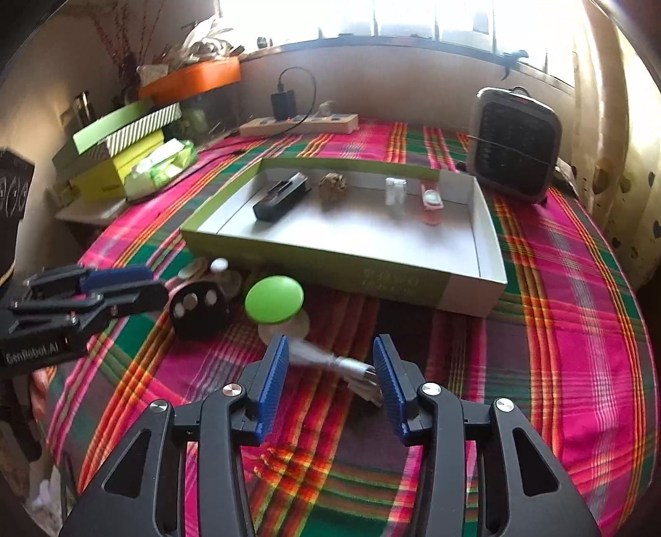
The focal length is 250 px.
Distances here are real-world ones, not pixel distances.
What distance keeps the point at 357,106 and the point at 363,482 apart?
663mm

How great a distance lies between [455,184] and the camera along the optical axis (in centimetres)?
22.4

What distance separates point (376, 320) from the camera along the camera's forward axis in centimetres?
15.8

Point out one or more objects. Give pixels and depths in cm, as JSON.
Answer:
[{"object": "metal plug", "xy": [345, 366], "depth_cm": 12.4}, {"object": "brown ball", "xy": [332, 187], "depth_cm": 23.3}, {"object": "black block", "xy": [282, 196], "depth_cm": 23.1}, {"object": "shallow white tray", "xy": [488, 268], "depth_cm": 15.7}, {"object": "white cap", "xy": [394, 191], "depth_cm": 22.1}]

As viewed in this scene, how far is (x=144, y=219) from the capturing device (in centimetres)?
28.6

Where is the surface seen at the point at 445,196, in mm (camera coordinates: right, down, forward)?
(123, -84, 237)

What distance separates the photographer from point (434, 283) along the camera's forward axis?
14.4 cm

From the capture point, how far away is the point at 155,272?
0.209 m

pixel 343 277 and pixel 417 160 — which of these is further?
pixel 417 160

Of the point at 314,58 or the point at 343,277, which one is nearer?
the point at 343,277

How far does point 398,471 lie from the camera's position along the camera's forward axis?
96mm

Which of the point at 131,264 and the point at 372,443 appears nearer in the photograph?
the point at 372,443

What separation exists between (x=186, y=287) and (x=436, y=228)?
0.211m

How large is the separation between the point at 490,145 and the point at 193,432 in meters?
0.350

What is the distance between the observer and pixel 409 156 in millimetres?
330

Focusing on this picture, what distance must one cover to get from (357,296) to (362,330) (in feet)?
0.086

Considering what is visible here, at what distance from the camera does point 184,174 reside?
1.218 feet

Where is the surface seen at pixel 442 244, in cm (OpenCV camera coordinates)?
(9.6, -2.8, 19.8)
